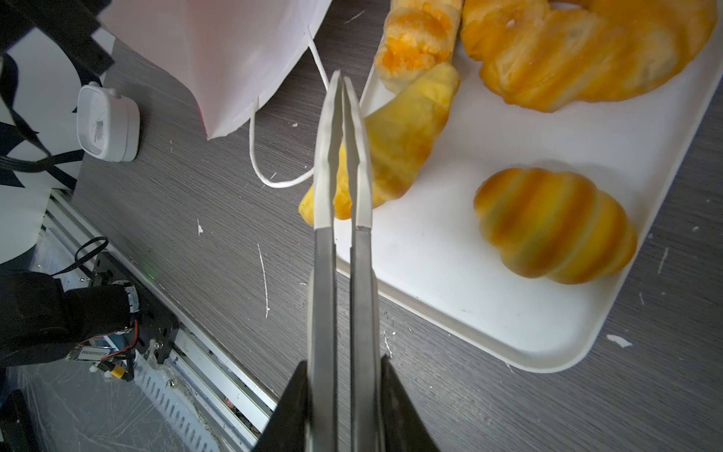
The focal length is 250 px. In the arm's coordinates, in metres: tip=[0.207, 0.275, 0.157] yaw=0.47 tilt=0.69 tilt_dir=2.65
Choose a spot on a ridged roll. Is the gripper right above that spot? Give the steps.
Ridged roll: pixel (555, 223)
Spot straight below the gripper: (408, 304)
Error right in the picture ~ 0.092 m
Error up in the picture ~ 0.056 m
Picture right, in the arm's axes = (cos(yaw), sin(yaw)) = (cos(0.47), sin(0.47)) = (0.892, 0.453)
Picture up, in the arm's axes = (-sin(yaw), cos(yaw)) = (-0.453, 0.892)
Move = error right * picture right + error up * picture up = 0.092 * (0.892, 0.453) + 0.056 * (-0.453, 0.892) = (0.057, 0.092) m
Goal = tip + move = (0.207, 0.275) + (0.057, 0.092) = (0.264, 0.367) m
Distance to move = sqrt(0.057**2 + 0.092**2) = 0.108 m
Lined up (within 0.02 m)? 0.108 >= 0.02, so no
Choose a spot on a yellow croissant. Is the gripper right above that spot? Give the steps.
Yellow croissant: pixel (403, 144)
Spot straight below the gripper: (408, 304)
Error right in the picture ~ 0.009 m
Error up in the picture ~ 0.109 m
Picture right, in the arm's axes = (cos(yaw), sin(yaw)) = (cos(0.47), sin(0.47)) = (0.892, 0.453)
Picture up, in the arm's axes = (-sin(yaw), cos(yaw)) = (-0.453, 0.892)
Move = error right * picture right + error up * picture up = 0.009 * (0.892, 0.453) + 0.109 * (-0.453, 0.892) = (-0.041, 0.101) m
Goal = tip + move = (0.207, 0.275) + (-0.041, 0.101) = (0.166, 0.376) m
Distance to move = sqrt((-0.041)**2 + 0.101**2) = 0.109 m
Lined up (within 0.02 m)? 0.109 >= 0.02, so no
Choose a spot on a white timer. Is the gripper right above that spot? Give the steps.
White timer: pixel (107, 121)
Spot straight below the gripper: (408, 304)
Error right in the picture ~ -0.390 m
Error up in the picture ~ 0.209 m
Picture right, in the arm's axes = (cos(yaw), sin(yaw)) = (cos(0.47), sin(0.47)) = (0.892, 0.453)
Picture up, in the arm's axes = (-sin(yaw), cos(yaw)) = (-0.453, 0.892)
Move = error right * picture right + error up * picture up = -0.390 * (0.892, 0.453) + 0.209 * (-0.453, 0.892) = (-0.443, 0.010) m
Goal = tip + move = (0.207, 0.275) + (-0.443, 0.010) = (-0.236, 0.285) m
Distance to move = sqrt((-0.443)**2 + 0.010**2) = 0.443 m
Lined up (within 0.02 m)? 0.443 >= 0.02, so no
